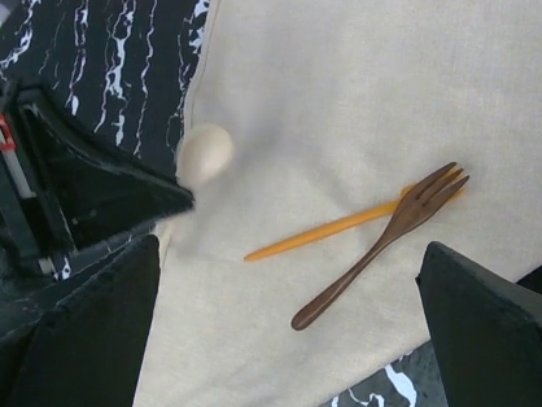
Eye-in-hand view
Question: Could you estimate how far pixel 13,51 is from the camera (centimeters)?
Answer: Roughly 58.7 centimeters from the viewpoint.

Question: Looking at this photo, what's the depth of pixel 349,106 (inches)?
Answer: Depth: 15.1 inches.

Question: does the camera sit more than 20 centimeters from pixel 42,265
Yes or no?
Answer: Yes.

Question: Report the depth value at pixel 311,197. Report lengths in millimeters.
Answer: 388 millimeters from the camera.

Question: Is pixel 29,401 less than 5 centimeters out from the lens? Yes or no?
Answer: No.

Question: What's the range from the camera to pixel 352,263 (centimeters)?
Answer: I'd estimate 36.5 centimeters.

